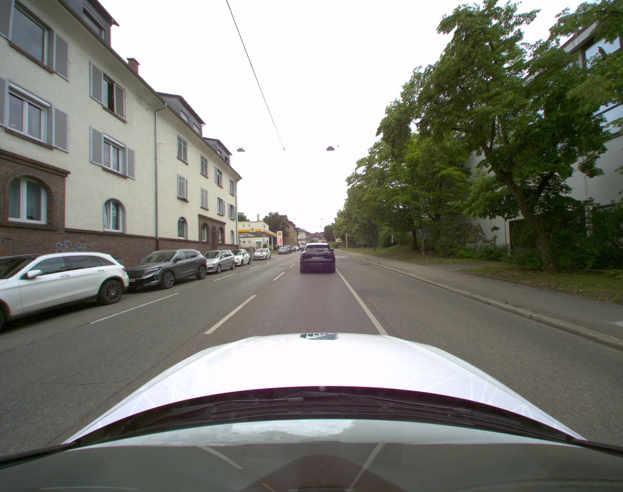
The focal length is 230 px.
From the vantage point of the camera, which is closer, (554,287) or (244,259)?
(554,287)

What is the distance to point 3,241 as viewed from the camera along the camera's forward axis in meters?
7.78

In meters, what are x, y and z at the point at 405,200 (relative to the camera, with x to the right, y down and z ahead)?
(6.20, -2.99, 16.21)

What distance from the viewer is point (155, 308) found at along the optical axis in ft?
20.4

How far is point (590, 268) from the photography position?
6961mm

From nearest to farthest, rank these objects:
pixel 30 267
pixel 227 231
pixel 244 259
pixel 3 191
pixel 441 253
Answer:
1. pixel 30 267
2. pixel 3 191
3. pixel 441 253
4. pixel 244 259
5. pixel 227 231

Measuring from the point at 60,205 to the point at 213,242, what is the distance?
14535 mm

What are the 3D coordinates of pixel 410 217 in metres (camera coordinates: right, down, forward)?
(7.67, -2.21, 18.86)

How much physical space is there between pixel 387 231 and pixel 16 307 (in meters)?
32.9

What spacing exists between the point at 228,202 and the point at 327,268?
789 inches

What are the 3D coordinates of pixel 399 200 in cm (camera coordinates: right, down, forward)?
(678, -351, 1882)

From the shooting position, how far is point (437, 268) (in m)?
12.2

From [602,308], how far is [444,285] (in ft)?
11.5

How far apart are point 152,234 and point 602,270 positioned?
2044cm

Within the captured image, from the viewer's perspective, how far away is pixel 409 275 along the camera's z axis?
1077 cm

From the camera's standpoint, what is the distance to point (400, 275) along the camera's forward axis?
1105 cm

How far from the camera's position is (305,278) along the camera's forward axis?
10.6 metres

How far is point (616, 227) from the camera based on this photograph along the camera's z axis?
737cm

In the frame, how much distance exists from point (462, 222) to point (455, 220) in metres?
2.17

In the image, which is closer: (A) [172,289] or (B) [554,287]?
(B) [554,287]

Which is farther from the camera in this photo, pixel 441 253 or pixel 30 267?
pixel 441 253

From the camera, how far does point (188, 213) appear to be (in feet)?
63.2

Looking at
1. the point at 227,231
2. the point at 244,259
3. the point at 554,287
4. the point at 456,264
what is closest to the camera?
the point at 554,287
